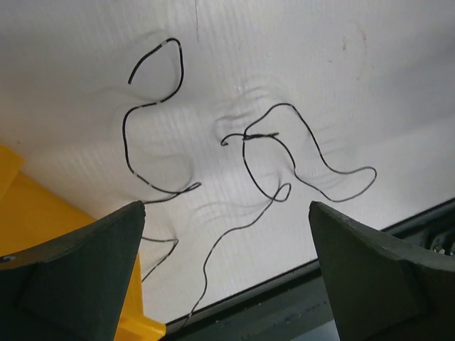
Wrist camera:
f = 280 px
[request] How big is the gap between the gripper tips and the yellow bin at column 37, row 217 (millimetres)?
[reply] 106
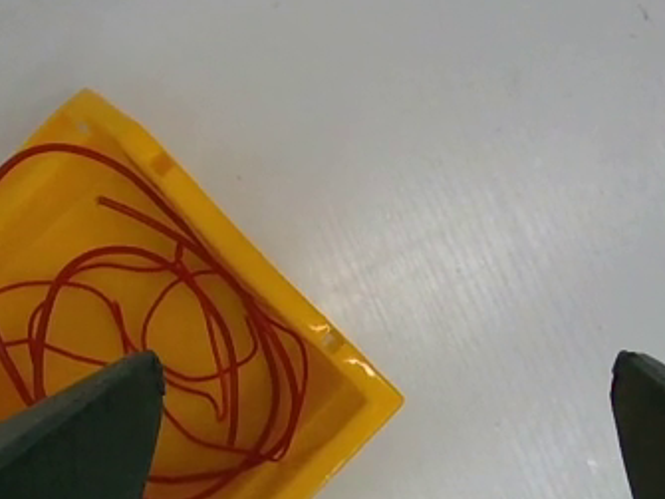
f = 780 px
[request] How big is the gap between the gripper tips and the yellow bin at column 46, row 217 (millimetres)?
[reply] 239
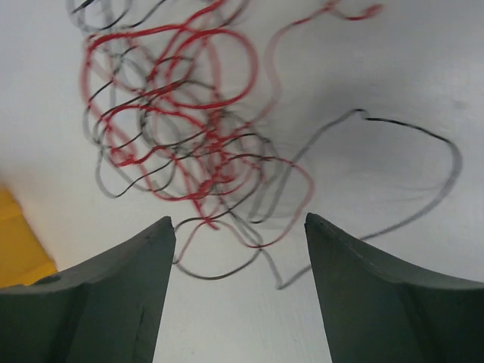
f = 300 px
[request] How big is the gap between the gripper tips and the yellow bin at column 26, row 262 (millimetres)?
[reply] 364
